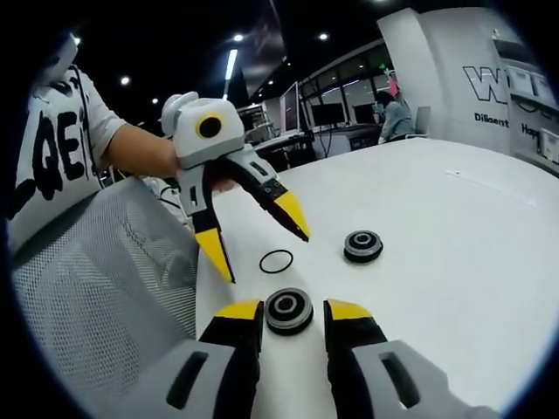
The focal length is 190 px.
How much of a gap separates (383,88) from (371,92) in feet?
1.067

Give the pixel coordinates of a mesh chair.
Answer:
(96, 298)

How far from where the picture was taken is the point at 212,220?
0.498 feet

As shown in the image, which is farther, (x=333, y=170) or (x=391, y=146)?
(x=391, y=146)

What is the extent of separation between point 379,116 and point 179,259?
2648mm

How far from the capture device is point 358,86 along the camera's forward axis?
298.3 centimetres

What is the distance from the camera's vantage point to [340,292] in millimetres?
159

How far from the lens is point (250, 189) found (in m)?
0.193

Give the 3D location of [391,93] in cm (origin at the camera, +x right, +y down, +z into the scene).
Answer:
(132.8, -154.7, 171.9)

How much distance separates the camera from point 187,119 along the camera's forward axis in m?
0.134

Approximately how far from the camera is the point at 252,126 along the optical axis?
3645 millimetres

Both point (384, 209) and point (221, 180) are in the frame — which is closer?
point (221, 180)

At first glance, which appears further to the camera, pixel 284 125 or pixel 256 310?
pixel 284 125

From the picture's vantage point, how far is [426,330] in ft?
0.301

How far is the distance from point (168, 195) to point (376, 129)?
7.231 ft

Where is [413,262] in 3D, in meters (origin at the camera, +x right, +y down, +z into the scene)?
(0.134, 0.051, 0.159)

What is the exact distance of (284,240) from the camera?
0.866 feet

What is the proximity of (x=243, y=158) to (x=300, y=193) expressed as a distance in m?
0.237
